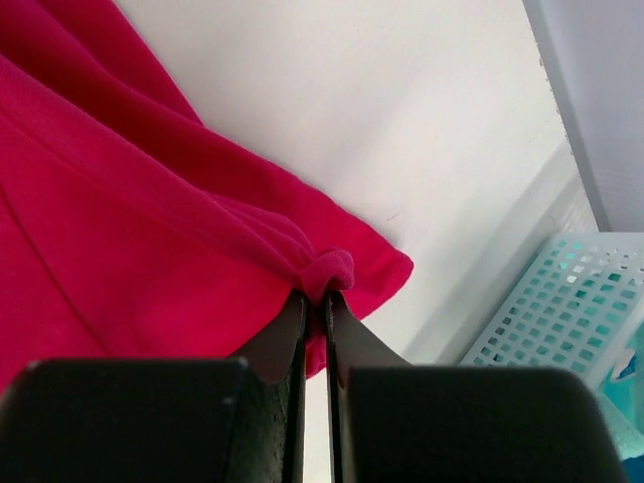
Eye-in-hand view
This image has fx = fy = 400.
Estimate, in the real 3D scene, the distance from the spot at [48, 76] to the shirt at pixel [122, 222].
a. 3.6 in
b. 5.5 in
c. 2.4 in
=> c
If I'm looking through this camera, how far away is the shirt at pixel [122, 222]?
a. 6.8 in
b. 13.4 in
=> a
Between the grip at pixel [355, 348] and the spot at [380, 154], how far is it?
a. 12.9 in
b. 23.7 in
c. 7.0 in
d. 3.8 in
=> c
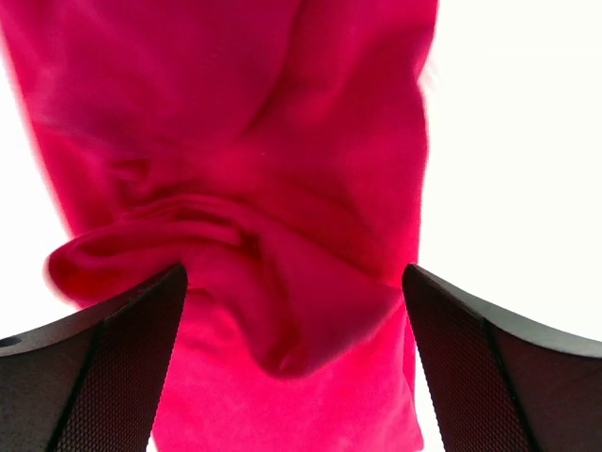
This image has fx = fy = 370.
Estimate, in the real 3D scene, the distance from the spot at [31, 158] to the tee at pixel [254, 188].
a. 1.9 in
b. 0.9 in
c. 4.2 in
=> c
If I'm looking through this camera, how far away is the spot at [347, 355]?
a. 1.5 in
b. 3.3 in
c. 7.1 in
=> c
Between the spot at [531, 281] and the spot at [240, 108], how far is it?
a. 7.0 in
b. 19.7 in
c. 9.9 in
d. 13.9 in
=> a
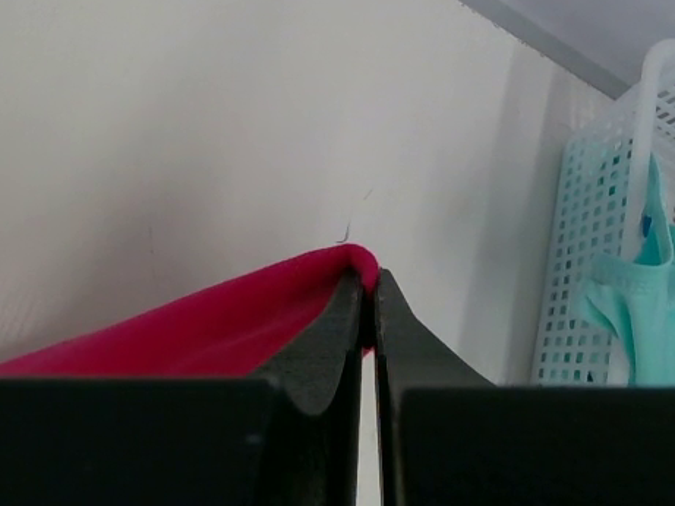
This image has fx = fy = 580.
Estimate, in the real 3D scene, the distance from the spot at [514, 54] to the crimson-pink t-shirt at pixel [186, 331].
a. 13.4 in
b. 7.1 in
=> a
If I'm looking through this camera, how far away is the crimson-pink t-shirt at pixel [186, 331]?
a. 7.9 in
b. 0.8 in
c. 1.8 in
d. 3.7 in
=> a
Between the spot at [223, 126] and the spot at [461, 244], how far is it?
a. 9.8 in
b. 20.2 in
c. 6.8 in
d. 14.1 in
=> c
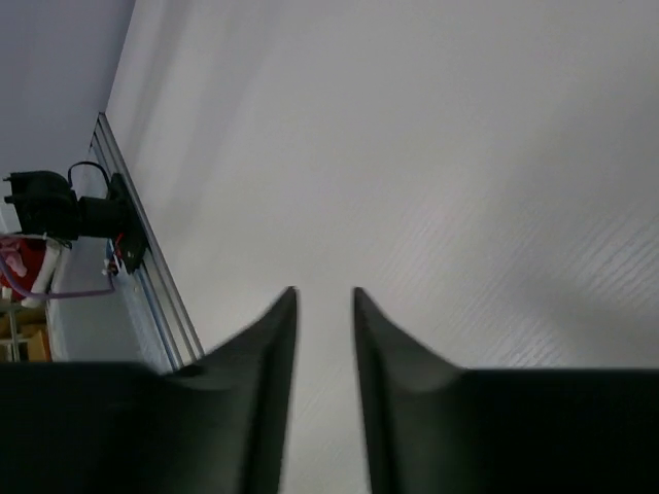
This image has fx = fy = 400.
Estimate, in the real 3D scene, the distance from the rail at pixel [154, 278] to the spot at [114, 40].
a. 9.5 in
b. 41.8 in
c. 19.9 in
=> c
If I'm looking through this camera, how far away is the rail at pixel [154, 278]?
a. 21.8 in
b. 49.1 in
c. 32.7 in
=> a
Between the spot at [608, 119] and the spot at [279, 213], how far is it?
a. 5.0 in
b. 3.5 in
c. 9.9 in
d. 7.0 in
=> c
